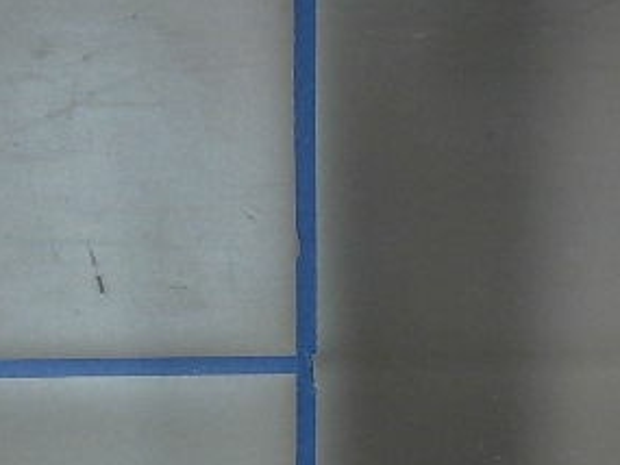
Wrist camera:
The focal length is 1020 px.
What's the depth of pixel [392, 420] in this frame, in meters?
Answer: 0.533 meters
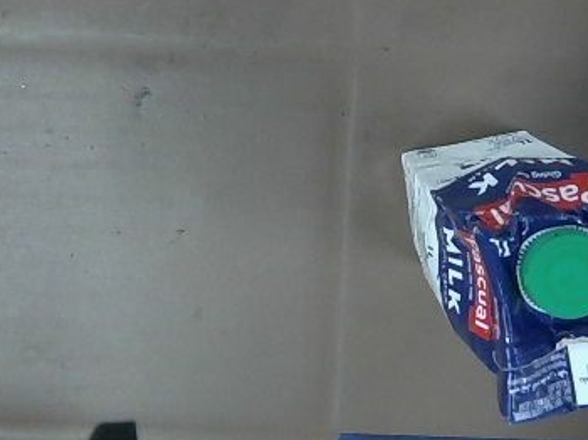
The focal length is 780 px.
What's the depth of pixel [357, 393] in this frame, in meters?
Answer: 0.489 meters
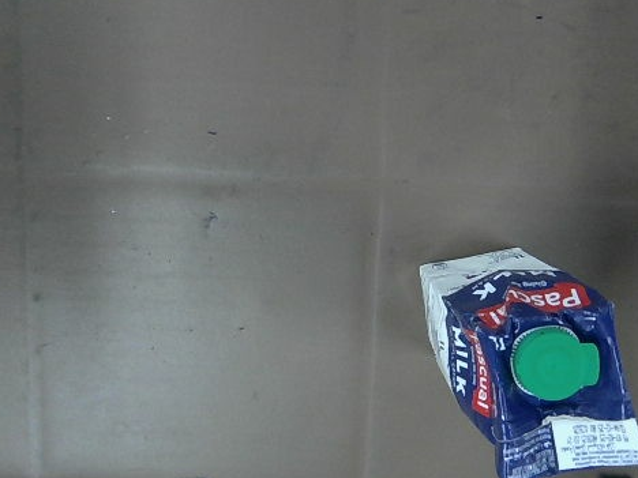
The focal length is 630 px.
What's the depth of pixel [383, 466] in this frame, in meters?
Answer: 0.474 meters
